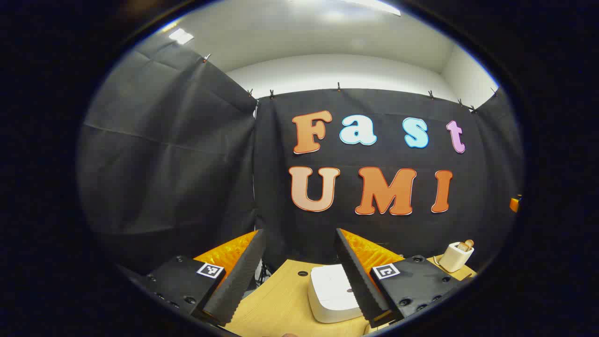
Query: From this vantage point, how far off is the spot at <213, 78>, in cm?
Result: approximately 57.6cm
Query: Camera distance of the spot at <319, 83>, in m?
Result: approximately 1.101m
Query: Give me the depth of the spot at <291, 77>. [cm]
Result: approximately 115.7cm
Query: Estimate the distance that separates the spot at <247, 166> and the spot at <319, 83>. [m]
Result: approximately 0.996m
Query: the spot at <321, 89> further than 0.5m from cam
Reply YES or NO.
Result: YES
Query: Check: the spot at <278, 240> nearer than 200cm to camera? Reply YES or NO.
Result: YES
